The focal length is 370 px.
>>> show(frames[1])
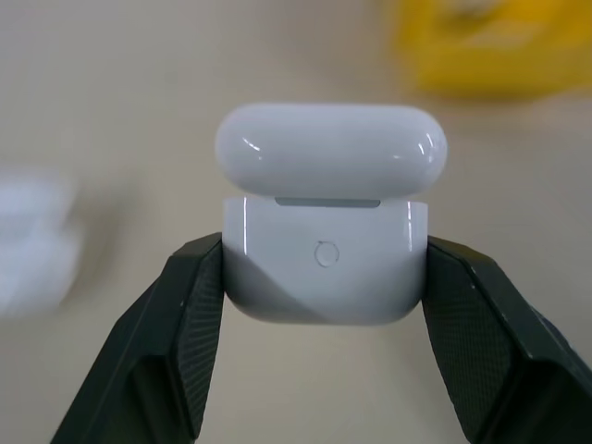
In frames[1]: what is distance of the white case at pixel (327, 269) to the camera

8.6 centimetres

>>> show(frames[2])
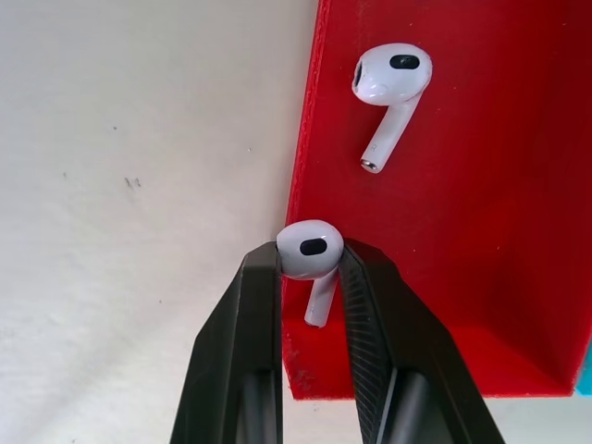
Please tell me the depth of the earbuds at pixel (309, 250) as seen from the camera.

9.5 centimetres

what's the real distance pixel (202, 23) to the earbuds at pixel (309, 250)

7.5 centimetres

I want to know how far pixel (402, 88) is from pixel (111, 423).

15.8 centimetres

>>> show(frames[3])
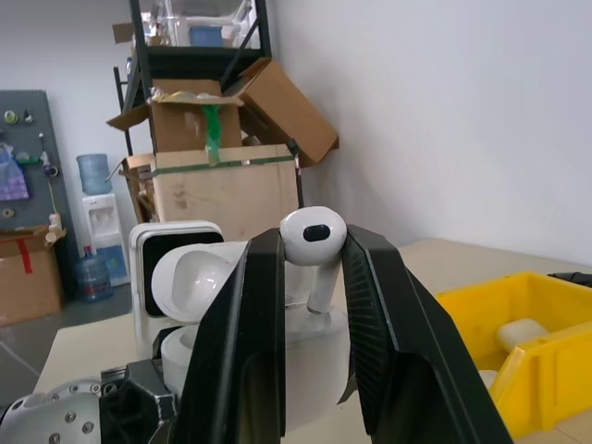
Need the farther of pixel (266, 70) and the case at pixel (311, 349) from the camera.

Pixel (266, 70)

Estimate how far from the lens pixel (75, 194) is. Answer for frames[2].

11.6 centimetres

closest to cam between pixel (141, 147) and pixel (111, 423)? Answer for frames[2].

Pixel (141, 147)

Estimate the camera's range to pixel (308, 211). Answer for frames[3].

9.7 centimetres

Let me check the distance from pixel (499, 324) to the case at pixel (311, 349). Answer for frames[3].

41.0 centimetres

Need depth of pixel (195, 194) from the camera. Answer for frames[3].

104.5 centimetres

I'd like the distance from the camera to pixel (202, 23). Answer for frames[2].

10.9 centimetres

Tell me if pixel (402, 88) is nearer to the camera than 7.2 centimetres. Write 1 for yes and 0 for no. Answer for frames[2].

0

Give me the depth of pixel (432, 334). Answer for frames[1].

8.7 centimetres

